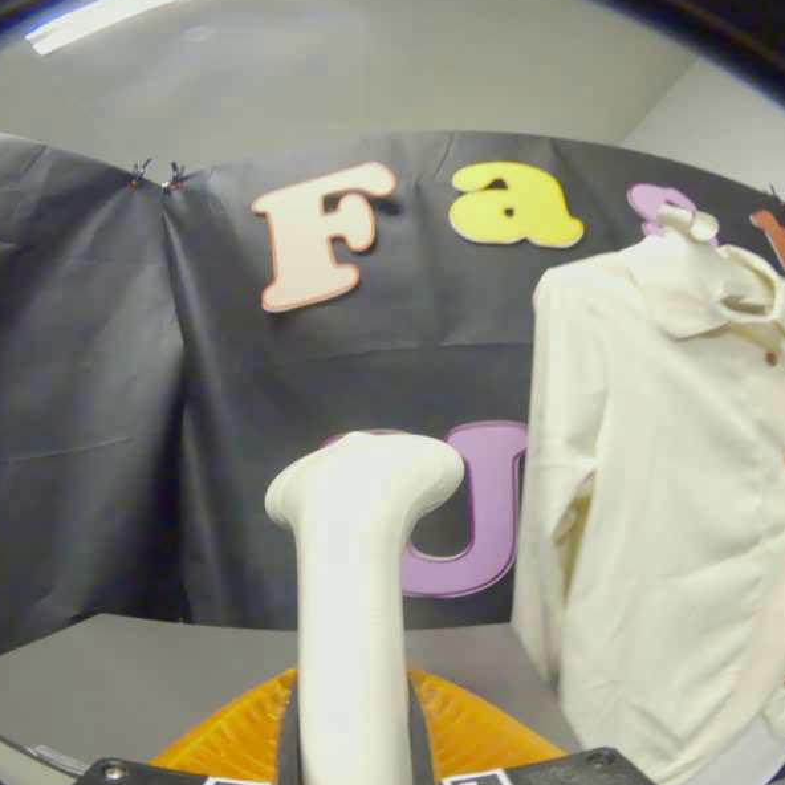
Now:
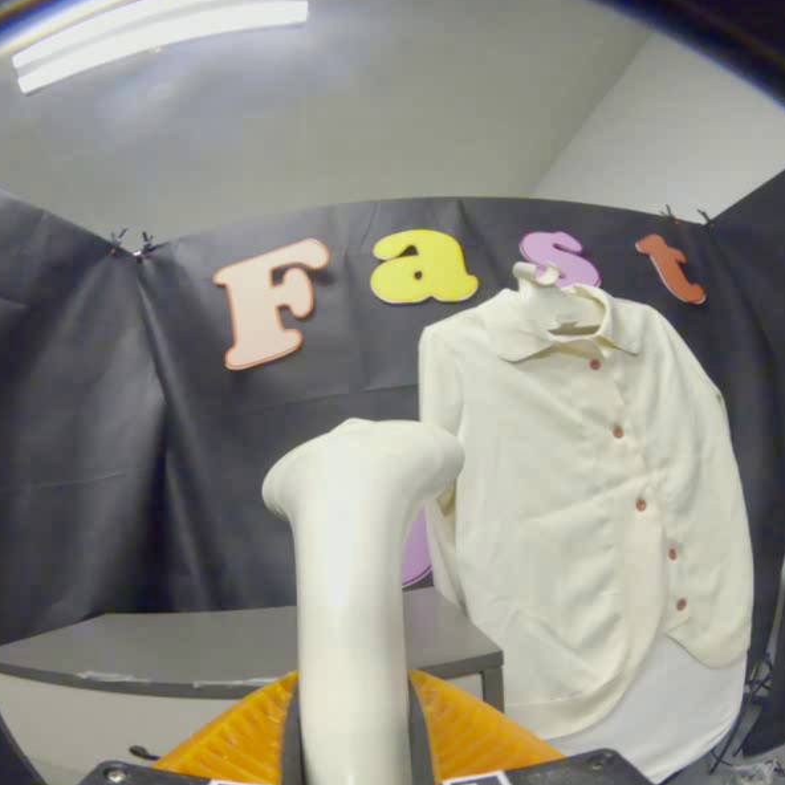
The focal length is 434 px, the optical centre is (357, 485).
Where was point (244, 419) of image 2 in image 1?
[282, 372]
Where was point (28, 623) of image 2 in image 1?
[8, 625]
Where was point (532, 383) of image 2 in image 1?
[697, 374]
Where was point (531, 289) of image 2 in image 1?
[683, 243]
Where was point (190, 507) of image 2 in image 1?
[211, 480]
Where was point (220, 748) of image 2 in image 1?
on the gripper
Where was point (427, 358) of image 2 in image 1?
[553, 317]
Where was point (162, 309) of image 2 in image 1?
[190, 242]
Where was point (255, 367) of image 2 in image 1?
[299, 310]
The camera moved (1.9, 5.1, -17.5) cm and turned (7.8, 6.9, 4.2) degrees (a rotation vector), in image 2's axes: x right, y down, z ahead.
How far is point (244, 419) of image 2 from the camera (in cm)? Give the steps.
Match in image 1: (282, 372)
Lens distortion: too large to triangulate
Depth: about 85.1 cm
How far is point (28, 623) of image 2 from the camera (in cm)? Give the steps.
Match in image 1: (8, 625)
Lens distortion: too large to triangulate
Depth: about 48.5 cm
